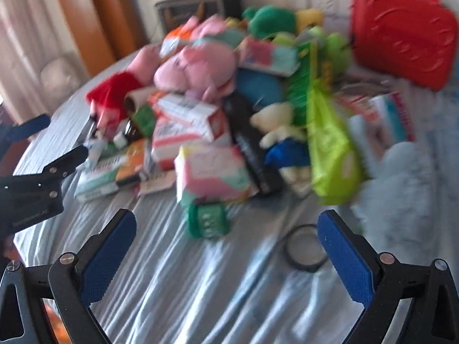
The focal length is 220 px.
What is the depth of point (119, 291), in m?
0.214
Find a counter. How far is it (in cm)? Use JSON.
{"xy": [195, 296], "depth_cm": 20.7}
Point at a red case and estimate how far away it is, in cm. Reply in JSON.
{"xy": [404, 40], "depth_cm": 35.1}
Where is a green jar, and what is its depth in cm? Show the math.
Location: (208, 221)
Edge pixels: (185, 221), (228, 220)
Size in pixels = √((228 - 185)² + (221 - 220)²) = 43 px
Physical size ≈ 4.9 cm
Distance = focal length × physical size / size in pixels = 220 × 4.9 / 43 = 25.1 cm
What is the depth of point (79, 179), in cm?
32.8
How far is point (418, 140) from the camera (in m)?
0.283
